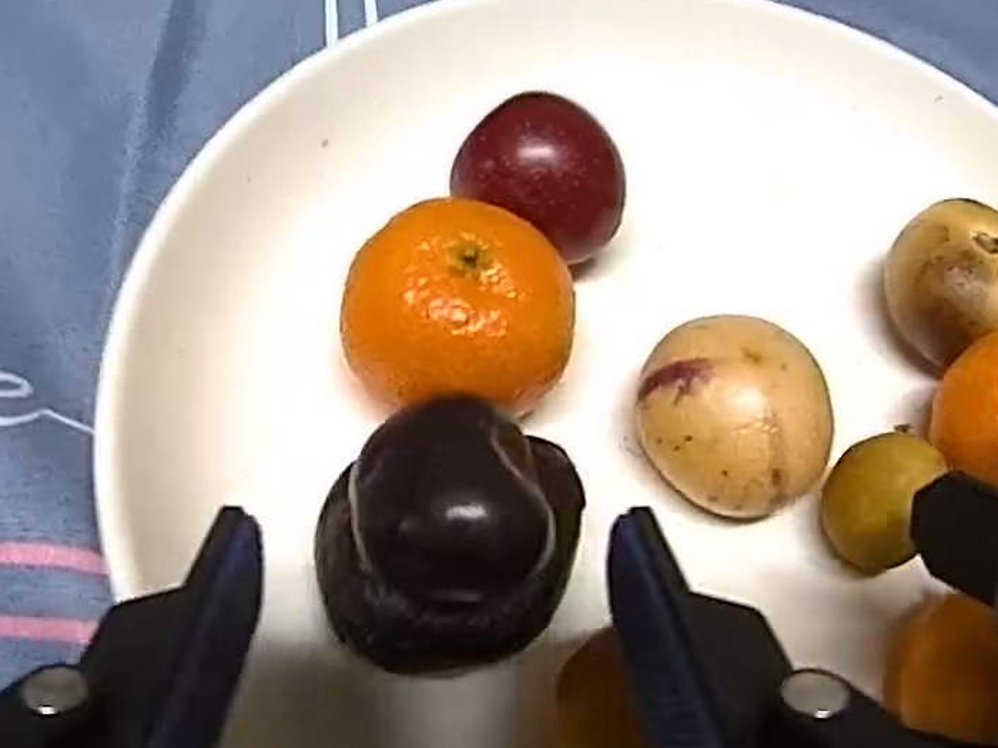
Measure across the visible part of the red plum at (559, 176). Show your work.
True size ≈ 3.7 cm
Opposite edges: (476, 125), (622, 214)
Size in the image = √((622 − 476)² + (214 − 125)²) = 171 px
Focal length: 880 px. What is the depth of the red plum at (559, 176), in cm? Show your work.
Depth = focal length × true size ÷ size in the image = 880 × 3.7 ÷ 171 = 19.0 cm
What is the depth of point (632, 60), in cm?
23.6
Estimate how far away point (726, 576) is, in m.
0.160
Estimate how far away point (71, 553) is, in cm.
14.6
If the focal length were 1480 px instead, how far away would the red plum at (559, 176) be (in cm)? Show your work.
Depth = focal length × true size ÷ size in the image = 1480 × 3.7 ÷ 171 = 32.0 cm
